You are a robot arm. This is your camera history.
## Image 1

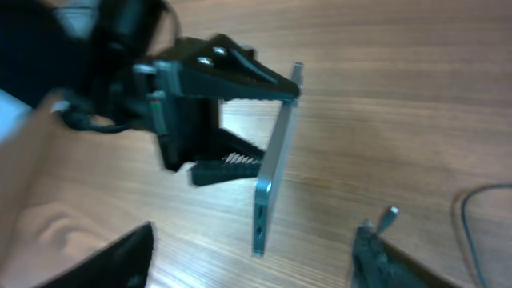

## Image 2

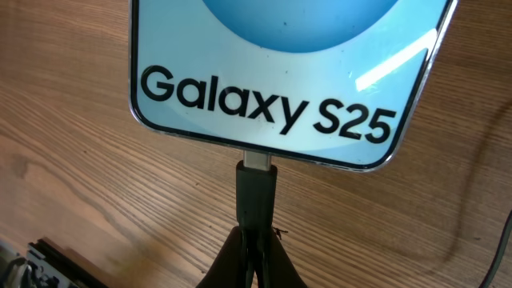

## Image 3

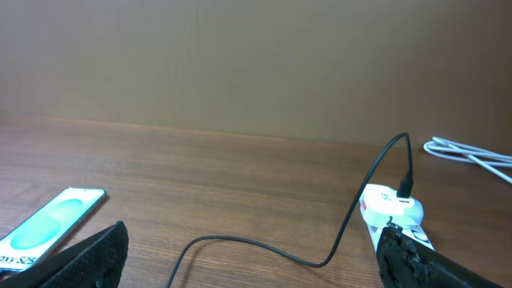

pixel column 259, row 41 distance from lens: 55.5 cm.
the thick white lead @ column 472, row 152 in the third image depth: 56.1 cm.
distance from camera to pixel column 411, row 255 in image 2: 23.3 cm.
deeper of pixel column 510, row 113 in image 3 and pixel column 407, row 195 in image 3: Pixel column 510, row 113 in image 3.
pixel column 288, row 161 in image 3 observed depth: 53.0 cm.
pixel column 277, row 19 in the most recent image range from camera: 53.0 cm.
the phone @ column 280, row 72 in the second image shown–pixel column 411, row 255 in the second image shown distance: 25.2 cm.
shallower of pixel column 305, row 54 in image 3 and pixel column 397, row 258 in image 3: Pixel column 397, row 258 in image 3.
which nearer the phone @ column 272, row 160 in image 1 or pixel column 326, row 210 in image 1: The phone @ column 272, row 160 in image 1.
